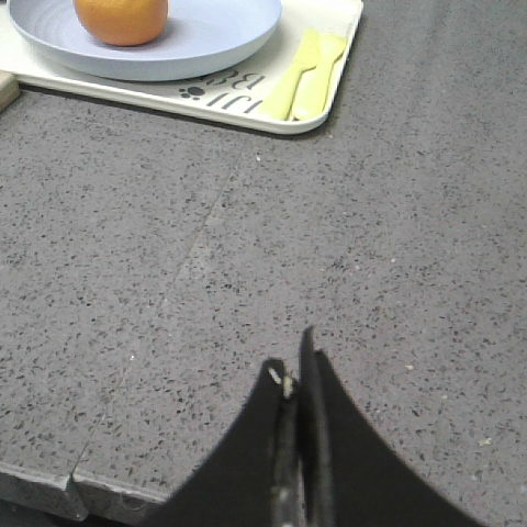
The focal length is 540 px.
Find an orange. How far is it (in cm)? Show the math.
Location: (122, 22)
Endpoints: (80, 23), (165, 23)
Size in pixels = 165 - 80 = 85 px
Actual size ~ 6.6 cm
Depth = focal length * actual size / size in pixels = 540 * 6.6 / 85 = 41.9 cm
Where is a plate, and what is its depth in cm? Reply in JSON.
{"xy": [208, 35], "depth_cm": 49.7}
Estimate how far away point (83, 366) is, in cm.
24.9
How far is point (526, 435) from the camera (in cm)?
24.2
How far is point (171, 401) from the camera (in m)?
0.240
